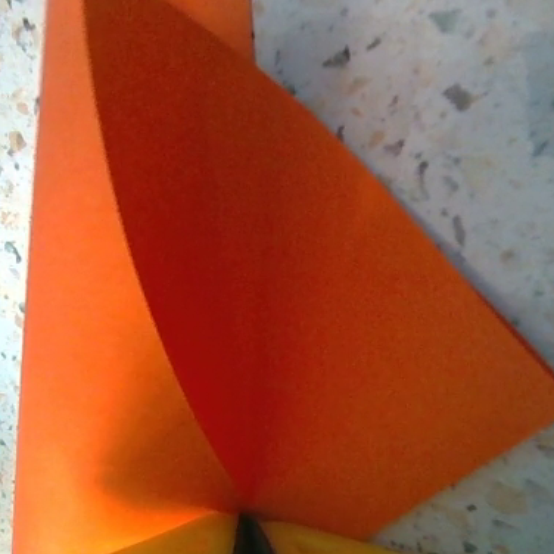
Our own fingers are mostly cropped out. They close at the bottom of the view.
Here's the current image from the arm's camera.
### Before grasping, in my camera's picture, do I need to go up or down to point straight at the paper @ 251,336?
up

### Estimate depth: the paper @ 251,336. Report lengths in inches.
3.0

